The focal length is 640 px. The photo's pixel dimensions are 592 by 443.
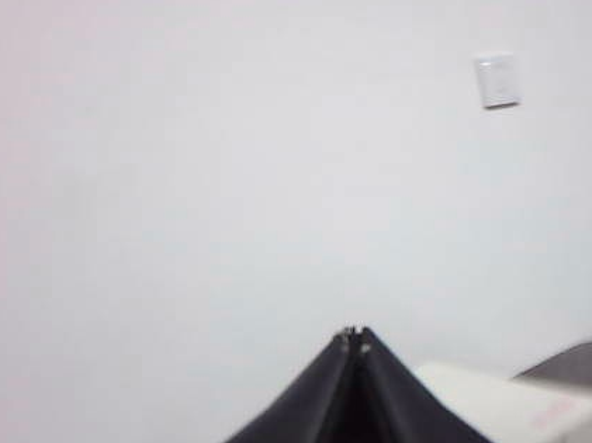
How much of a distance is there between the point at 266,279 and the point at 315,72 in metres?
0.303

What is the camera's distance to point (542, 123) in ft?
3.659

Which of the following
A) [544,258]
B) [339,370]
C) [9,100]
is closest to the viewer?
[339,370]

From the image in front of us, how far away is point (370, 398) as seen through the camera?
0.327ft

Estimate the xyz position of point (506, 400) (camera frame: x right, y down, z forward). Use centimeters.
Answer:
(15.9, 13.5, 47.2)

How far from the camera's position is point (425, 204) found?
993mm

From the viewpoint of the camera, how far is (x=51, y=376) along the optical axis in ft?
2.455

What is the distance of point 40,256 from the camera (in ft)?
2.457

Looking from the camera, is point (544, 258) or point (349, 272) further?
point (544, 258)

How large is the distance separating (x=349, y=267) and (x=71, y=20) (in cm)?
47.9

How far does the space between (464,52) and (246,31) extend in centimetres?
38.3

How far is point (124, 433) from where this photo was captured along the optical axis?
78.0cm

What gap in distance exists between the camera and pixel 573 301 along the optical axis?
113.9 centimetres

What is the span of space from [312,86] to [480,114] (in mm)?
317

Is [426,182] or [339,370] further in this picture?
[426,182]

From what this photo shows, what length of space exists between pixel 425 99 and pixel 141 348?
56.2 centimetres

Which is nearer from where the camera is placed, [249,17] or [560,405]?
[560,405]

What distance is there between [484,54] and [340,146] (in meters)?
0.333

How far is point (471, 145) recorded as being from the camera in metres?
1.041

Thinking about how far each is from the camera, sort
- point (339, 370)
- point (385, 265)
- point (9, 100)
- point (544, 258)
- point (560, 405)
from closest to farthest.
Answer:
point (339, 370), point (560, 405), point (9, 100), point (385, 265), point (544, 258)

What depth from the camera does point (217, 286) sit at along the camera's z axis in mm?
839

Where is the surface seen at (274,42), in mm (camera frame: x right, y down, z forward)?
(-29, -247, 890)

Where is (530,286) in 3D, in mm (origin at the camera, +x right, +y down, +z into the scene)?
(412, 114, 1091)
